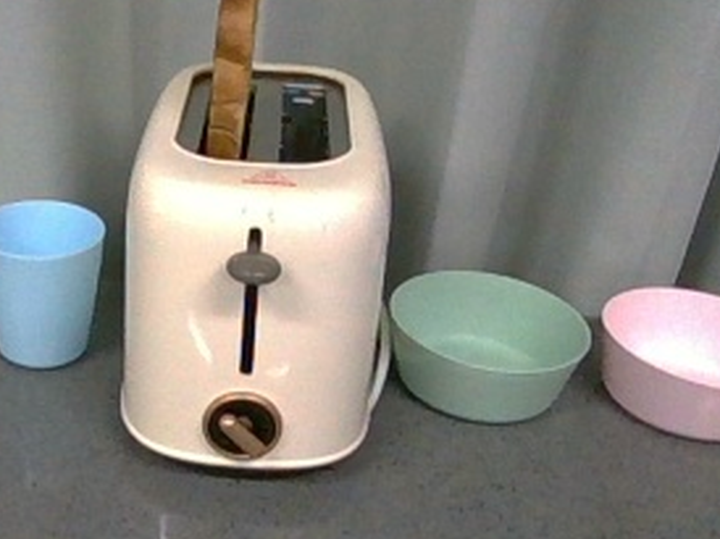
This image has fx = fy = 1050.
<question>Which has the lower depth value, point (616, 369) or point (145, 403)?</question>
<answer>Point (145, 403).</answer>
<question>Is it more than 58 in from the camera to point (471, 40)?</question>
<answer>No.</answer>
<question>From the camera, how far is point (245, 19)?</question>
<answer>Approximately 20 in.</answer>
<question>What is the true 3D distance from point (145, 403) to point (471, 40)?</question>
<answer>Approximately 12 in.</answer>
